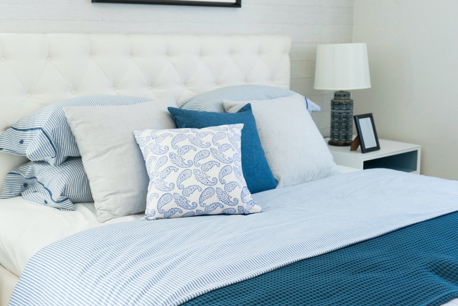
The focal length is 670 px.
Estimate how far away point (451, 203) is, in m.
2.601
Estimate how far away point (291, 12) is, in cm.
392.1
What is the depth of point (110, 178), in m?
2.635
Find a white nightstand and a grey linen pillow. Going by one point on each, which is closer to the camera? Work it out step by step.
White nightstand: at (380, 156), depth ≈ 366.1 cm
Grey linen pillow: at (117, 152), depth ≈ 266.0 cm
Compare the depths: 266.0 < 366.1
Answer: grey linen pillow
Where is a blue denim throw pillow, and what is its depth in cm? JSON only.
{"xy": [247, 146], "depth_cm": 279.5}
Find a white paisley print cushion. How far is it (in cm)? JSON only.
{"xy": [195, 172], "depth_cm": 253.5}
